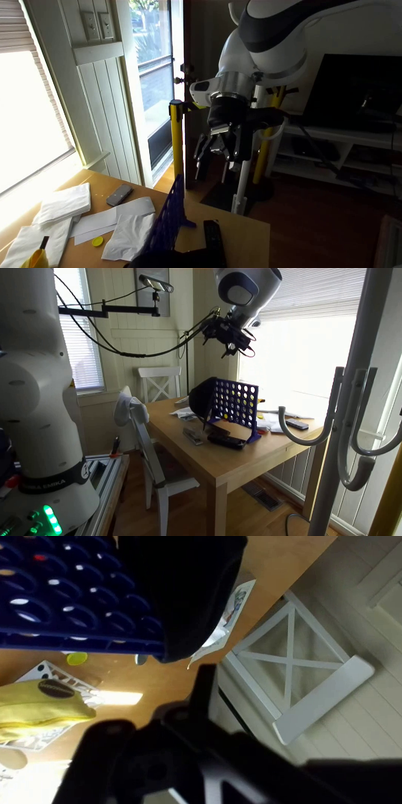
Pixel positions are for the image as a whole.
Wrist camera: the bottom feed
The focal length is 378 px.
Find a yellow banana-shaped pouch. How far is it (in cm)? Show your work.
Position in the image: (16, 710)
Endpoints: (4, 685), (17, 740)
Span in pixels = √((17 − 4)² + (740 − 685)²) = 57 px
Actual span ≈ 8.5 cm
Distance from the camera = focal length × actual span / span in pixels = 378 × 8.5 / 57 = 56.4 cm
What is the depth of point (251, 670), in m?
1.63
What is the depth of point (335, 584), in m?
1.56
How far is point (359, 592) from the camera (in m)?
1.51
